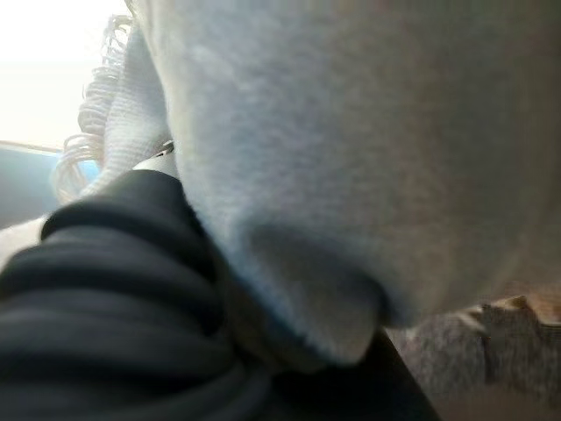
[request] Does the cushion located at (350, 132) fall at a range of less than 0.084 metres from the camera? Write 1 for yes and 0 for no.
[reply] 1
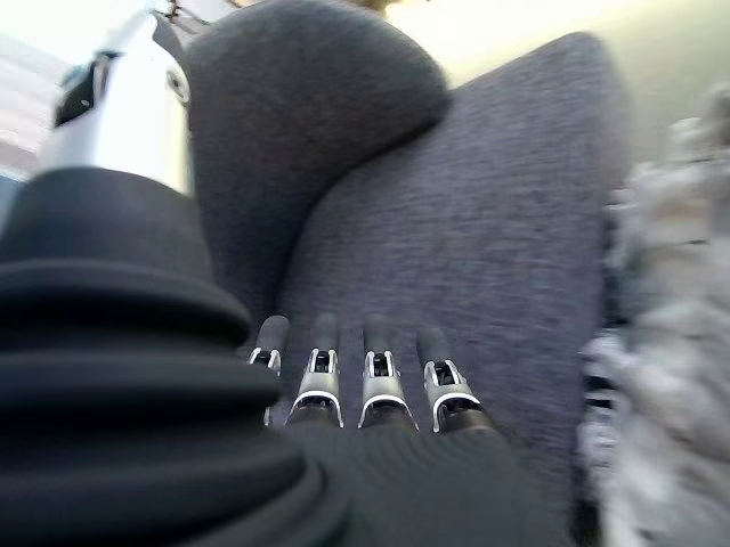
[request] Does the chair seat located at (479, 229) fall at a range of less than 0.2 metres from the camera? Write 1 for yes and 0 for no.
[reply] 0
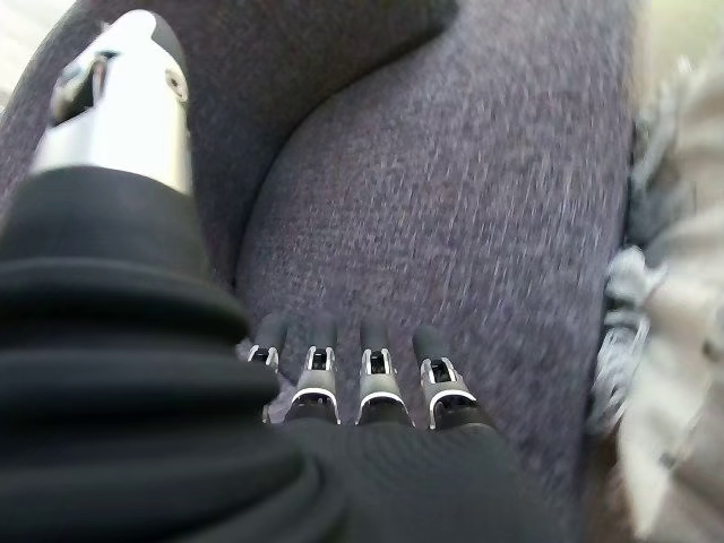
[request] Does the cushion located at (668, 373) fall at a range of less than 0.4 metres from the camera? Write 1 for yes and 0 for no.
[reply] 1
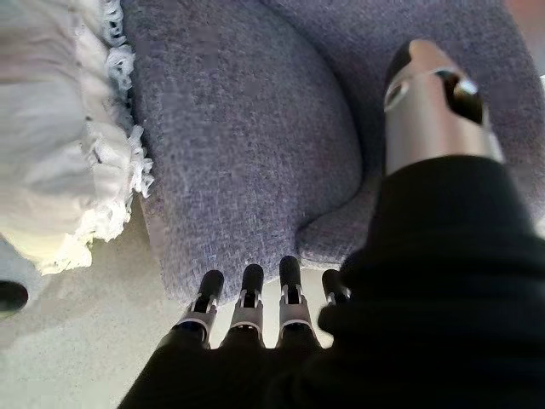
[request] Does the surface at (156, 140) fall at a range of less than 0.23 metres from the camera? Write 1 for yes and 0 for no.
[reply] 0
